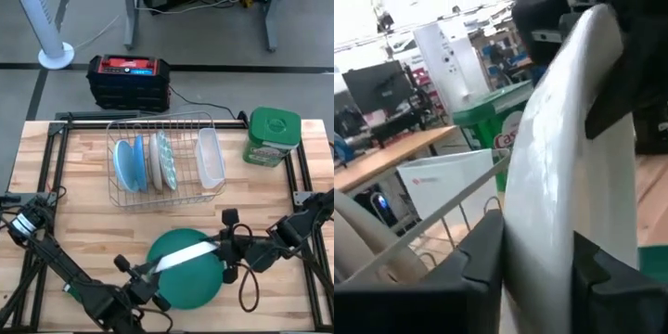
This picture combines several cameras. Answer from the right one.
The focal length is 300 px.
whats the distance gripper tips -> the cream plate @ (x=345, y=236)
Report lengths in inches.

10 inches in a straight line.

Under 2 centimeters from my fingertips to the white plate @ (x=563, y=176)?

No.

